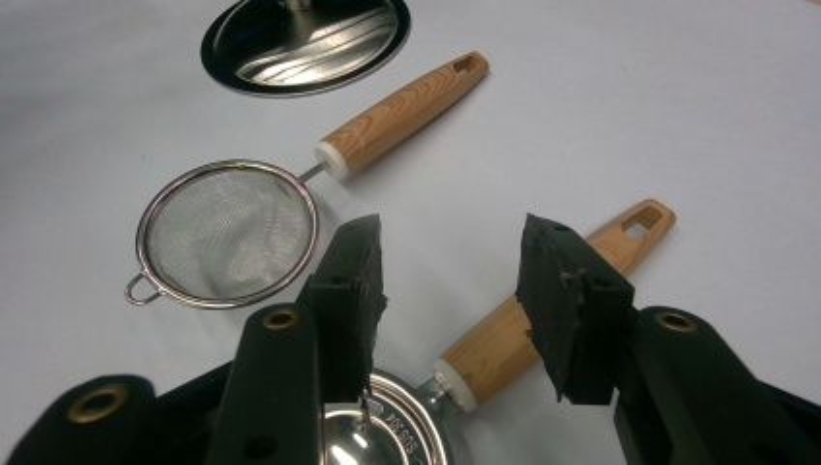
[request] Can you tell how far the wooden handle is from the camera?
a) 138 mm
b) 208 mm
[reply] b
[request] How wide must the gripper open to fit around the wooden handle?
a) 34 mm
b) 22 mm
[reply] b
